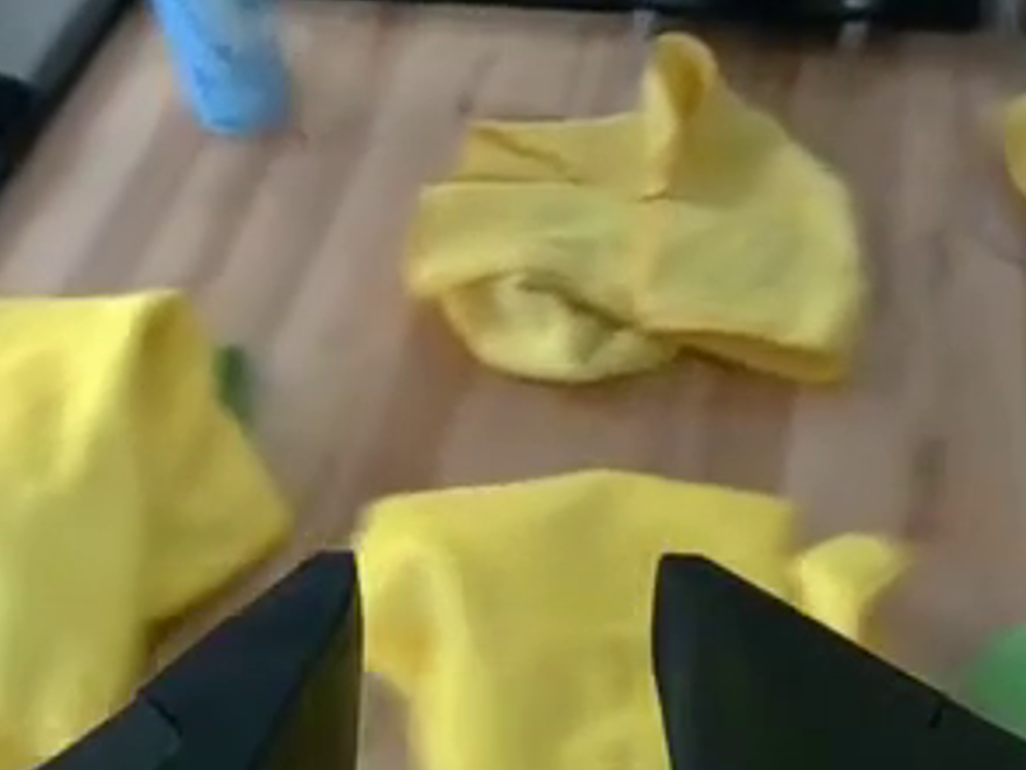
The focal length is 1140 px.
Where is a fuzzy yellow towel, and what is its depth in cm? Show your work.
Pixel: (632, 236)
Endpoints: (421, 208), (849, 208)
Apparent size = 849 − 421 = 428 px
Real size ≈ 18.6 cm
Depth = focal length × real size / apparent size = 1140 × 18.6 / 428 = 49.5 cm
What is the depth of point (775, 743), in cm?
7.9
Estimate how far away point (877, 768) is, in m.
0.067
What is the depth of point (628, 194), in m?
0.513
